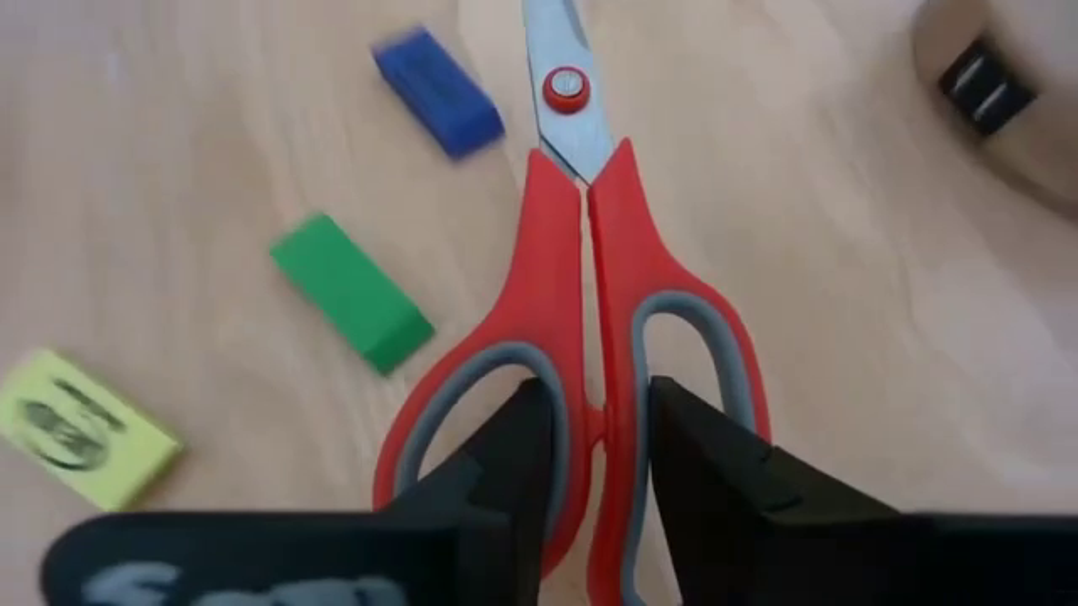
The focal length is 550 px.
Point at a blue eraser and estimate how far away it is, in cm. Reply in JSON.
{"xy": [438, 93], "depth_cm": 17.4}
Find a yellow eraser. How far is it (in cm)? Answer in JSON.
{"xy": [81, 428], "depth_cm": 12.6}
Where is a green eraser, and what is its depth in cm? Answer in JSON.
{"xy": [351, 290], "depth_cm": 14.6}
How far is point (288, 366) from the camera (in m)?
0.143
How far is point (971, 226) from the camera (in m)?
0.179
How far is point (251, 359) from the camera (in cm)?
14.3
